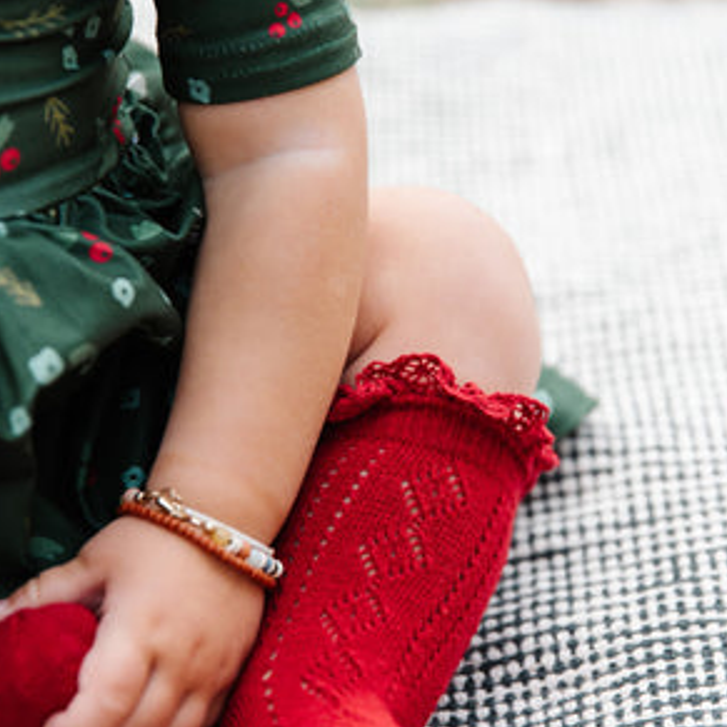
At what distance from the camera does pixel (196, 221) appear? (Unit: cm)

64.9

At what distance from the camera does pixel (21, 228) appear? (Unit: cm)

59.6

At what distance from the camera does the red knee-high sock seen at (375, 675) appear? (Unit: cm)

61.0

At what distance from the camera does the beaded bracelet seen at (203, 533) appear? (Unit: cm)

59.5

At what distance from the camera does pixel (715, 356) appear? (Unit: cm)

81.1

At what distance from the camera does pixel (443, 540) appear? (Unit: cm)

63.2

